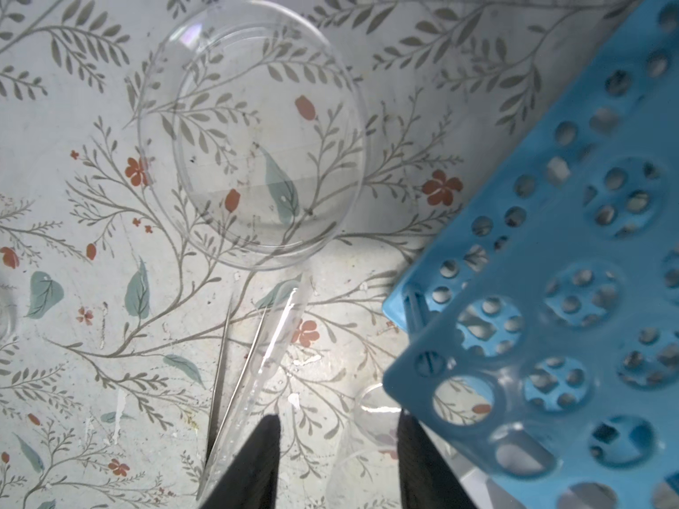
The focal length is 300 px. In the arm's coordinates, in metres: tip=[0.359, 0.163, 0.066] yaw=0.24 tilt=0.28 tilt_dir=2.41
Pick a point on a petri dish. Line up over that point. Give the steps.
Petri dish: pixel (252, 145)
Going straight down, the gripper lands at: (353, 341)
Offset right in the picture ≈ -0.045 m
Offset up in the picture ≈ 0.085 m
Picture right, in the arm's axes = (cos(yaw), sin(yaw)) = (cos(0.24), sin(0.24)) = (0.971, 0.238)
Picture up, in the arm's axes = (-sin(yaw), cos(yaw)) = (-0.238, 0.971)
Move = offset right × picture right + offset up × picture up = -0.045 × (0.971, 0.238) + 0.085 × (-0.238, 0.971) = (-0.064, 0.072) m
Goal = tip + move = (0.359, 0.163) + (-0.064, 0.072) = (0.295, 0.235) m
Length of the move = √((-0.064)² + 0.072²) = 0.096 m
Lined up before moving (within 0.02 m)? 0.096 ≥ 0.02, so no
